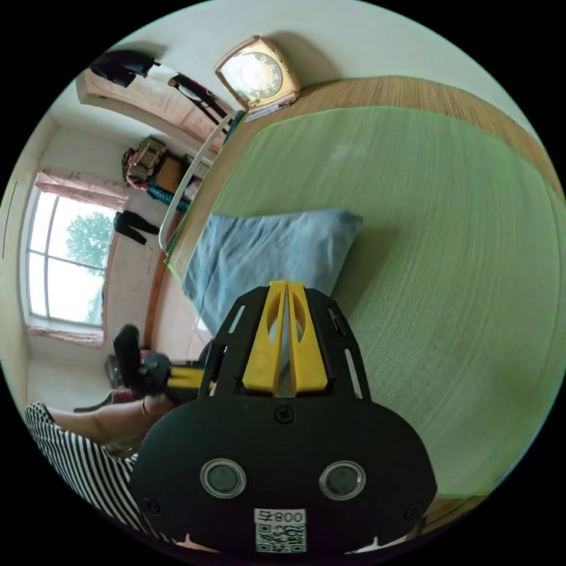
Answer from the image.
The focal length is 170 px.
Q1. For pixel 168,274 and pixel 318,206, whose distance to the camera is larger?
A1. Pixel 168,274 is further.

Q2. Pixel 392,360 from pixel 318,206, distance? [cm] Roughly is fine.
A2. Estimated: 29cm.

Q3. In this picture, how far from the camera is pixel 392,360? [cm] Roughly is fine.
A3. Roughly 18cm from the viewpoint.

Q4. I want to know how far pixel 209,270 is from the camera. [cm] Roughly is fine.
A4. I'd say 36cm.

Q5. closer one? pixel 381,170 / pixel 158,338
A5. That's pixel 381,170.

